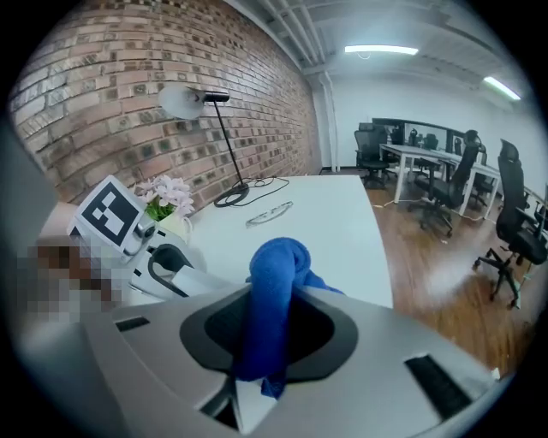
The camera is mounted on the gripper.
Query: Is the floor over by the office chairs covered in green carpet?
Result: No, it's brown wood-look flooring.
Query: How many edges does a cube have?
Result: Twelve edges
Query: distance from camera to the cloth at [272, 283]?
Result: approx. 8 cm
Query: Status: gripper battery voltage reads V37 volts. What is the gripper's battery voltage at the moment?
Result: The battery voltage is V37 volts.
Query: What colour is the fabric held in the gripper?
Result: The fabric is blue.
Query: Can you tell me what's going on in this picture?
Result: A gripper holds a piece of fabric over a white table with a lamp, flowers and a pair of glasses, beside a brick wall in an office.
